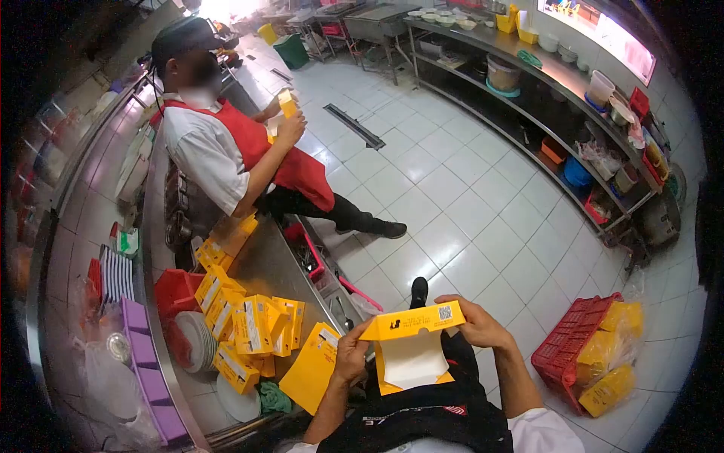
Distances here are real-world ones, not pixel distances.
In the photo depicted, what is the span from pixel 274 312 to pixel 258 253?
0.30 meters

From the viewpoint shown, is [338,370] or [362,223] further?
[362,223]

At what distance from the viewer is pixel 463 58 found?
153.2 cm

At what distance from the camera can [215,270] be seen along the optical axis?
68.1 centimetres

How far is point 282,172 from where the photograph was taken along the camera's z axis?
799 millimetres

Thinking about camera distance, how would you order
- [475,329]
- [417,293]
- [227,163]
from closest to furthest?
[475,329]
[227,163]
[417,293]

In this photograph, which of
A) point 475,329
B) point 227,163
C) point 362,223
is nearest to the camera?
point 475,329

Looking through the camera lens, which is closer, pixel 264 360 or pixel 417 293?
pixel 264 360

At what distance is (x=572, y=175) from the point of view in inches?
46.80

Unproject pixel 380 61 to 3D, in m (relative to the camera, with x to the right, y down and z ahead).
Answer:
(0.210, -1.882, 2.060)

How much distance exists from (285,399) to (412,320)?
55.1 cm

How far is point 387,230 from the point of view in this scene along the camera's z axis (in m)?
1.60

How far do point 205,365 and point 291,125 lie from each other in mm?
843

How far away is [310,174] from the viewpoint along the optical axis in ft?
3.12

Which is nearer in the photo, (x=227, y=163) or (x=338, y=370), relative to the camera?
(x=338, y=370)

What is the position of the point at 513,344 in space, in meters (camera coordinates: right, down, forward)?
(0.276, 0.206, 0.316)

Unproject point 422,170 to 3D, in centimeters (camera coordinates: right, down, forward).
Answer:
(46.4, -46.2, 168.2)

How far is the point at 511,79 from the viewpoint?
3.863 feet

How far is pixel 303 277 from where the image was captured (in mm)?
754

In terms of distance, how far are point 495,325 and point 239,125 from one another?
942 millimetres

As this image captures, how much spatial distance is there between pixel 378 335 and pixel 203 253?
2.754 ft

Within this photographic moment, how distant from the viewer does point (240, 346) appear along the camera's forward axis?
0.50m

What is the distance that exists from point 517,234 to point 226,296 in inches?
65.13
